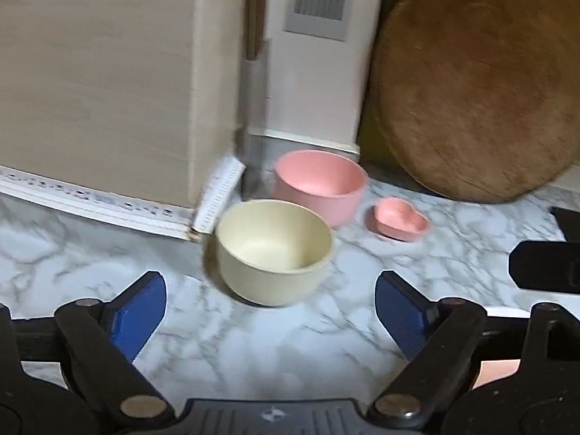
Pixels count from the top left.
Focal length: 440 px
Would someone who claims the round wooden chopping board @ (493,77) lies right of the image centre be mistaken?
no

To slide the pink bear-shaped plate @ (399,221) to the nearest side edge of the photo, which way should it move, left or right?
right

